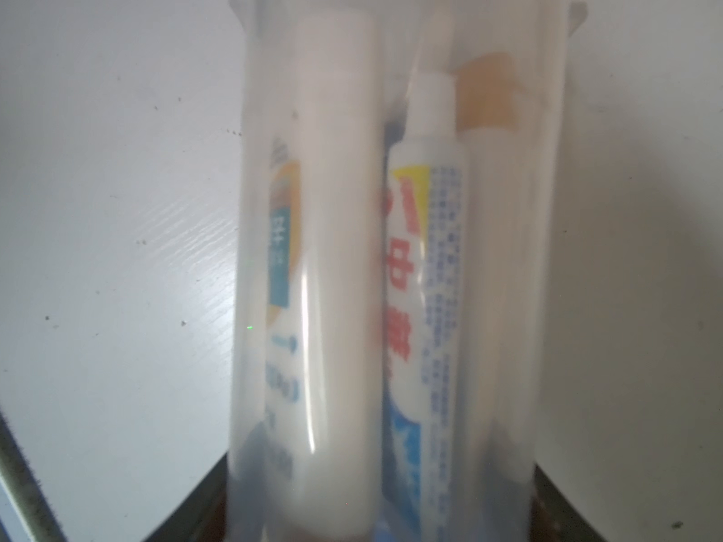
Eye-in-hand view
Prompt: Please verify whether the lens is less than 20 cm from pixel (269,431).
Response: yes

Prompt: Does pixel (266,429) appear deeper in the image than pixel (42,228)?
Response: no

Prompt: Measure how far pixel (679,232) and pixel (66,282) are from each other. I need it in centimetres.
Response: 27.3 cm

Prompt: Range to pixel (683,355) (centimetres)?
Response: 13.0 cm

